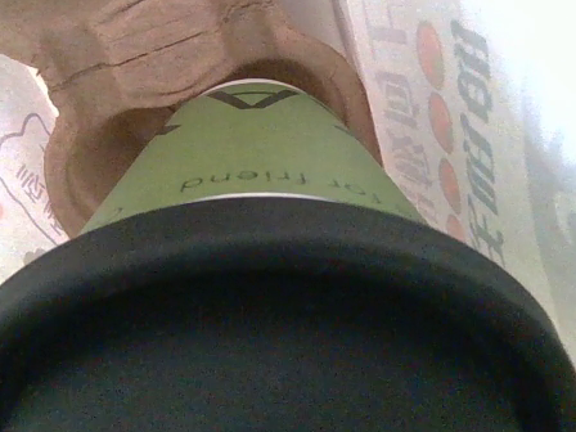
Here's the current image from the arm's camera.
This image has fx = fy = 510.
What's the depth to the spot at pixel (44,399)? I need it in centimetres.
5.5
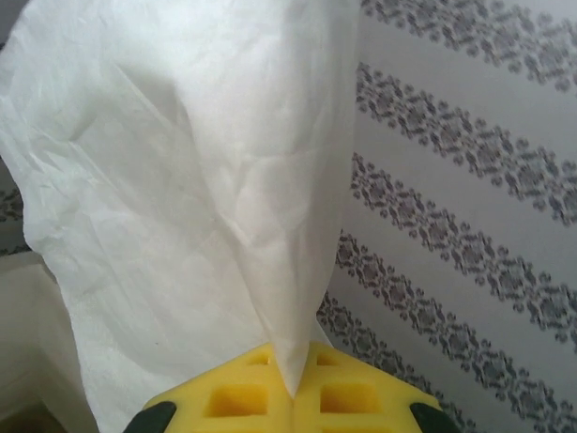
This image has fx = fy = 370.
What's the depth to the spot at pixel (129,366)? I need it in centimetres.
15.5
